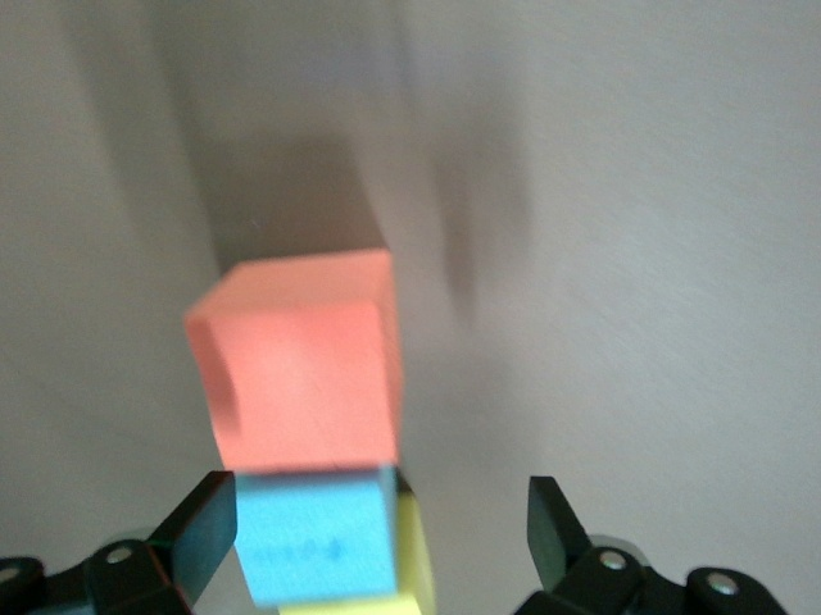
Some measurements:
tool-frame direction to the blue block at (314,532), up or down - down
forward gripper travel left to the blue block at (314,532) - 0.017 m
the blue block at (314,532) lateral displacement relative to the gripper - left 0.027 m
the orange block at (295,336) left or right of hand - left
